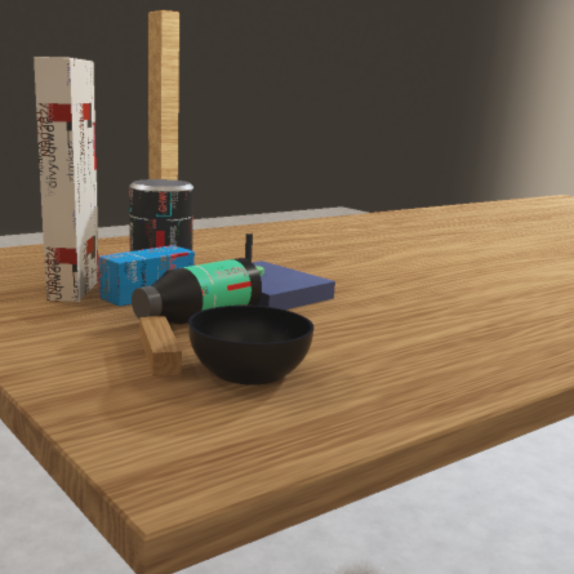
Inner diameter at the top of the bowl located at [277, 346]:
94 millimeters
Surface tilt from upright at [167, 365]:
0°
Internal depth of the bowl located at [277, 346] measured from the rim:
37 millimeters
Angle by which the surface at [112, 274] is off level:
90°
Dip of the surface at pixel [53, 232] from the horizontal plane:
90°
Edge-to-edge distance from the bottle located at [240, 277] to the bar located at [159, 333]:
5 millimeters
